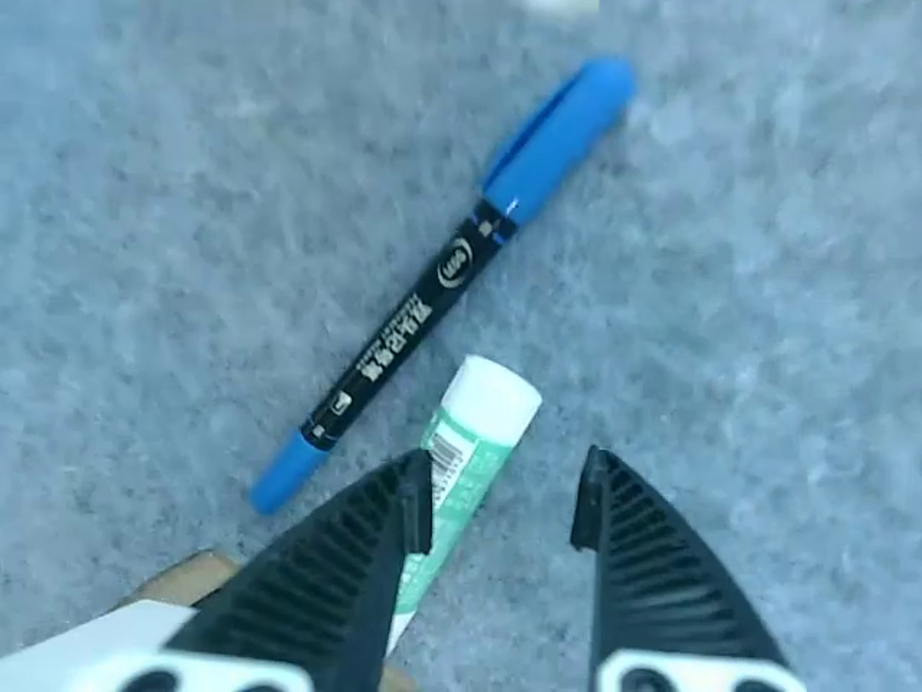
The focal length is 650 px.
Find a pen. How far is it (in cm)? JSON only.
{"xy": [555, 137], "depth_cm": 14.8}
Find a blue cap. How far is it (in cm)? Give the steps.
Location: (298, 457)
Endpoints: (270, 464), (300, 487)
Size in pixels = sqrt((300 - 270)**2 + (487 - 464)**2) = 38 px
Physical size ~ 1.0 cm
Distance from the camera = focal length * physical size / size in pixels = 650 * 1.0 / 38 = 17.1 cm
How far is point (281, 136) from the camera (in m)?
0.179
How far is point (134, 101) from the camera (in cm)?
19.8
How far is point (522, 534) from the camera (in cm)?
15.7
